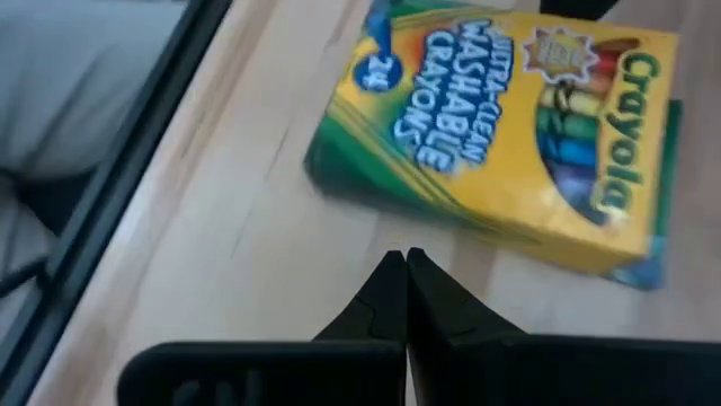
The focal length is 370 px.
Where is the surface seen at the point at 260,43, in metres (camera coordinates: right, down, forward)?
(-0.043, -0.069, 0.155)

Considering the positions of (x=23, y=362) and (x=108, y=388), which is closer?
(x=108, y=388)

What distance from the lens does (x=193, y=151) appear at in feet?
0.467

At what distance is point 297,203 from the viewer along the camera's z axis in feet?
0.430

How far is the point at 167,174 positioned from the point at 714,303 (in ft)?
0.619

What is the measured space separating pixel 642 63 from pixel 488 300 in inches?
3.18

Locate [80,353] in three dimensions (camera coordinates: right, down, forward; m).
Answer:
(-0.096, 0.051, 0.123)

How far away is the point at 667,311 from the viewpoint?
10.8cm

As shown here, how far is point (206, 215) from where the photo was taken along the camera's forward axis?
13.4 centimetres

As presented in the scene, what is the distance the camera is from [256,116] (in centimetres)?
14.4

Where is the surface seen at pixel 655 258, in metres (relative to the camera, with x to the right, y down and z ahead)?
(0.091, 0.017, 0.112)

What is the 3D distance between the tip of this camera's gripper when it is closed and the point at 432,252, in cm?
1.7

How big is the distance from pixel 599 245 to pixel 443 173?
0.042 meters

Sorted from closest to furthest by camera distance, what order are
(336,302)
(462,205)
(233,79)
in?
(462,205)
(336,302)
(233,79)

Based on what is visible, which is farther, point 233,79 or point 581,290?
point 233,79

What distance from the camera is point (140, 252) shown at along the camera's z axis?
13.2 centimetres

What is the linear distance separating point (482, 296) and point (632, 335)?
0.147 ft

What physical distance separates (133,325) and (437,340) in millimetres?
111

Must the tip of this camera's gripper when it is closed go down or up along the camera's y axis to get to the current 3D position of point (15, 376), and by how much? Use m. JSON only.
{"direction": "down", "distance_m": 0.039}

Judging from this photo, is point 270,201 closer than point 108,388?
No

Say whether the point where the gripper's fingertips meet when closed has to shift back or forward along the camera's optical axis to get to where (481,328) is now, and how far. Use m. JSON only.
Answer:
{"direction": "back", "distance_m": 0.048}

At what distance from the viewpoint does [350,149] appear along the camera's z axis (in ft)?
0.335

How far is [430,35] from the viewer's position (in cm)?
10.8

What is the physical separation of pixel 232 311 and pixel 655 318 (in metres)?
0.132

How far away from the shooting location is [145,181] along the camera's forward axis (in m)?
0.140

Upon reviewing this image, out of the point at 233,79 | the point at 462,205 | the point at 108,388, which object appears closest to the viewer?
the point at 108,388

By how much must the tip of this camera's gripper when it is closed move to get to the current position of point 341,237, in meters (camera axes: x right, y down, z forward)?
(-0.017, -0.007, 0.016)
